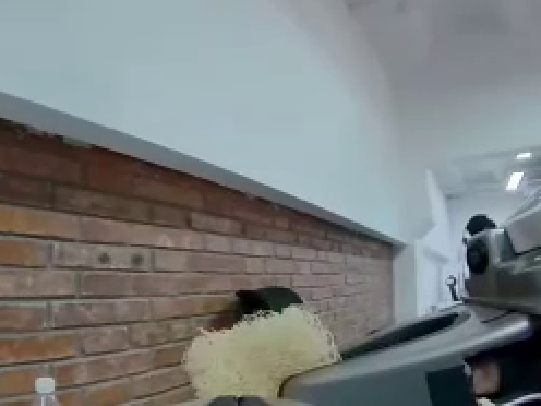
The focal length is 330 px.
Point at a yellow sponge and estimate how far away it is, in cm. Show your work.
Pixel: (249, 359)
Edge pixels: (191, 381), (329, 333)
Apparent size = sqrt((329 - 191)^2 + (381 - 333)^2) = 146 px
Physical size ≈ 6.6 cm
Distance = focal length * physical size / apparent size = 330 * 6.6 / 146 = 14.9 cm
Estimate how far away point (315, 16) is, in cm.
144.4
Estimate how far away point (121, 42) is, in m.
0.573
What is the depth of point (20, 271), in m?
0.532
